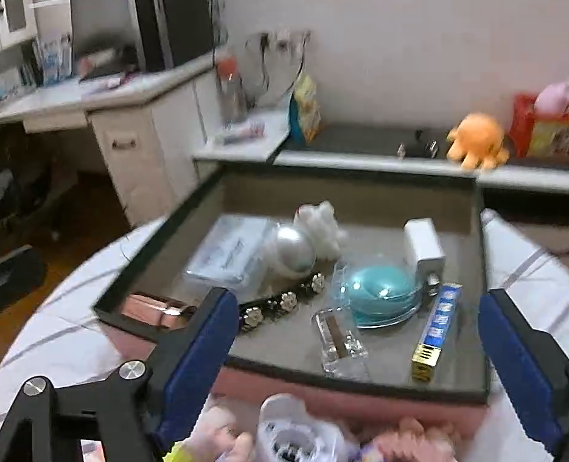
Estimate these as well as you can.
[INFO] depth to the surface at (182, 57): 1190 millimetres
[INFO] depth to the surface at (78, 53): 1488 millimetres
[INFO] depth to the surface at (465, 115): 1207 millimetres
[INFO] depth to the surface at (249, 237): 337 millimetres
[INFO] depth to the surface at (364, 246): 353 millimetres
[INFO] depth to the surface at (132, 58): 1454 millimetres
